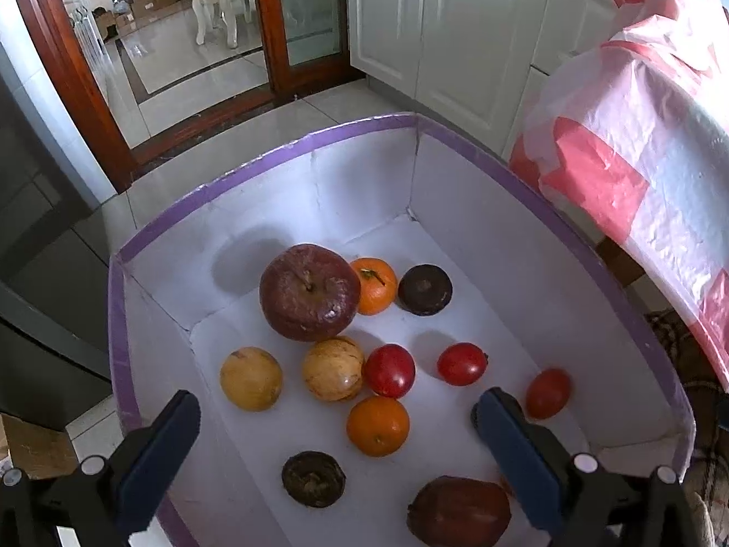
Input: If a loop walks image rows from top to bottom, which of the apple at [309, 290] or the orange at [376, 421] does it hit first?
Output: The apple.
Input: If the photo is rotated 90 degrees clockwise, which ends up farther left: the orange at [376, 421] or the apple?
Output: The orange.
